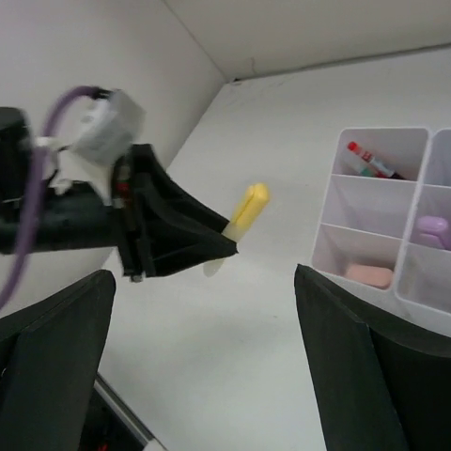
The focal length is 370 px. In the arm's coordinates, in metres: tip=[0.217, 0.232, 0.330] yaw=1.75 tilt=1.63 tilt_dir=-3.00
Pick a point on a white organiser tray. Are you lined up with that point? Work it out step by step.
White organiser tray: at (370, 213)
Where the gripper would land if lowered straight down: (408, 442)
Gap right in the picture ≈ 0.047 m (measured parallel to the ground, though from here the point appears left of the landing spot)
Gap up in the picture ≈ 0.220 m
Picture right, in the arm's axes = (cos(yaw), sin(yaw)) = (cos(1.75), sin(1.75)) = (-0.178, 0.984)
Picture up, in the arm's axes = (-sin(yaw), cos(yaw)) = (-0.984, -0.178)
Move = gap right × picture right + gap up × picture up = 0.047 × (-0.178, 0.984) + 0.220 × (-0.984, -0.178) = (-0.225, 0.007) m
Target = tip + move = (0.217, 0.232) + (-0.225, 0.007) = (-0.008, 0.239) m
Length of the move = √((-0.225)² + 0.007²) = 0.225 m
Lined up (within 0.02 m)? 0.225 ≥ 0.02, so no
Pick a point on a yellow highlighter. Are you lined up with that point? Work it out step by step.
Yellow highlighter: at (256, 199)
Where the gripper would land if lowered straight down: (408, 442)
Gap right in the picture ≈ -0.018 m
Gap up in the picture ≈ 0.140 m
Picture right, in the arm's axes = (cos(yaw), sin(yaw)) = (cos(1.75), sin(1.75)) = (-0.178, 0.984)
Picture up, in the arm's axes = (-sin(yaw), cos(yaw)) = (-0.984, -0.178)
Move = gap right × picture right + gap up × picture up = -0.018 × (-0.178, 0.984) + 0.140 × (-0.984, -0.178) = (-0.135, -0.043) m
Target = tip + move = (0.217, 0.232) + (-0.135, -0.043) = (0.082, 0.189) m
Length of the move = √((-0.135)² + (-0.043)²) = 0.142 m
Lined up (within 0.02 m)? 0.142 ≥ 0.02, so no
